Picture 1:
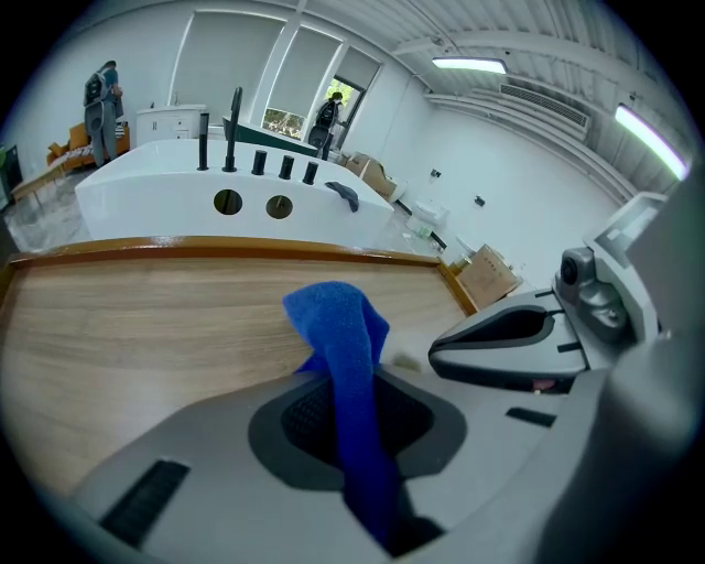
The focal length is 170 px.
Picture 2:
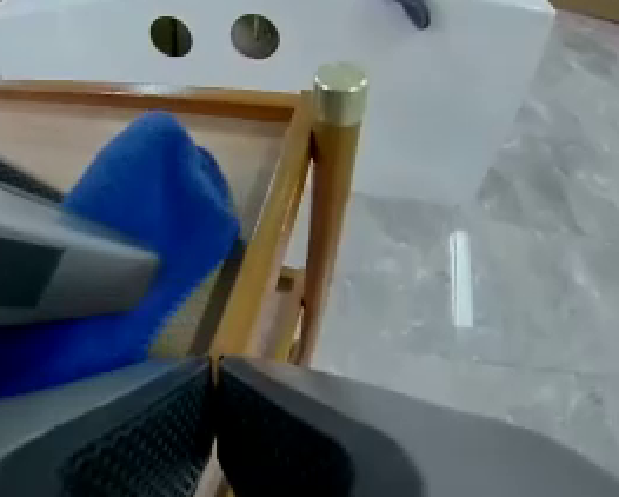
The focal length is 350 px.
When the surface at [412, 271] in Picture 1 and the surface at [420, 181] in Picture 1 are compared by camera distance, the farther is the surface at [420, 181] in Picture 1.
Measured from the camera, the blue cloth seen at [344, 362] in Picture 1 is 3 in away.
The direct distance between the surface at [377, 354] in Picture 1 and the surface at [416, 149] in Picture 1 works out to 180 in.
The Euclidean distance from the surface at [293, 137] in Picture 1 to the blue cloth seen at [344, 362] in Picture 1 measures 161 in.
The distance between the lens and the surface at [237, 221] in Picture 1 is 22 in.
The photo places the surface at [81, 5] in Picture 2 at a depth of 24 in.
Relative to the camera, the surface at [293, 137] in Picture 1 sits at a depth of 103 in.
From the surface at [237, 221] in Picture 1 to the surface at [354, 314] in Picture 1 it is 28 in.
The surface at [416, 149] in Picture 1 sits 121 in from the camera.
